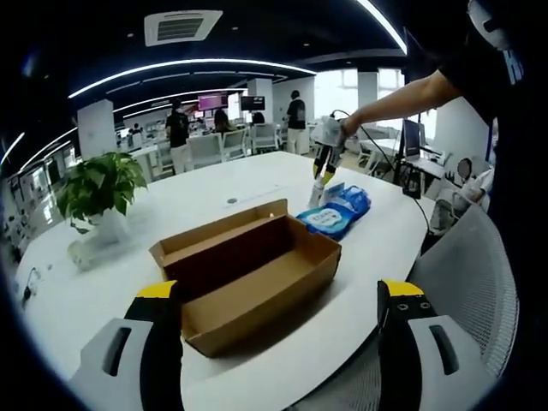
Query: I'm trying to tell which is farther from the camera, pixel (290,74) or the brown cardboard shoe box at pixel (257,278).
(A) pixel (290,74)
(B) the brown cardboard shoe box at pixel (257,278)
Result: A
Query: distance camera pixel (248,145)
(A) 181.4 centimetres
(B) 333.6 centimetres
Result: B
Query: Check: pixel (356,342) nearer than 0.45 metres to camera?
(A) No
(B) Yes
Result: B
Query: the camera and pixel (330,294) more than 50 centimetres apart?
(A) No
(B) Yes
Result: A
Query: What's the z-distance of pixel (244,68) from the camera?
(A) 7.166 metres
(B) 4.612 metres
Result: B
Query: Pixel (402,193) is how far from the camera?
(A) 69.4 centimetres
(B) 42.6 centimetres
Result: A
